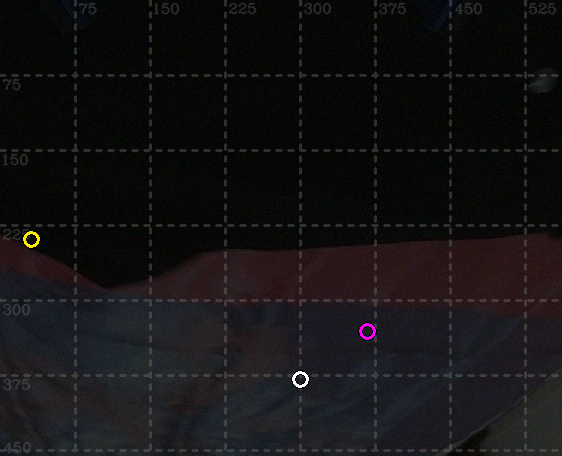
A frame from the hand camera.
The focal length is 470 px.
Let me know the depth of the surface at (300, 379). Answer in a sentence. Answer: The photo places the surface at (300, 379) at a depth of 42.2 cm.
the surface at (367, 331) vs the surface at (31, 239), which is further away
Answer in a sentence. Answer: Checking the surface at (367, 331) against the surface at (31, 239), the farther from the camera turns out to be the surface at (367, 331).
